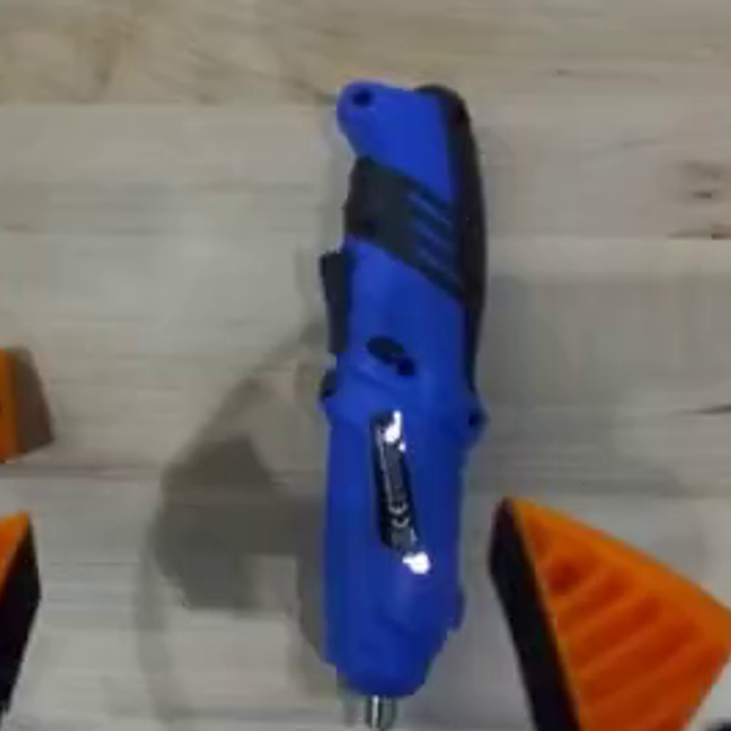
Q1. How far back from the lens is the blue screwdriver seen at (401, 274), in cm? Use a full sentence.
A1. The blue screwdriver seen at (401, 274) appears at a camera distance of 32.6 centimeters.

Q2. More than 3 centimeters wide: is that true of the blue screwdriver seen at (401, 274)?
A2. yes

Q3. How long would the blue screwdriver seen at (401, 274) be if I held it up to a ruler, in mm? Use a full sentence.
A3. Based on the photo, the length of the blue screwdriver seen at (401, 274) is estimated at 198 millimeters.

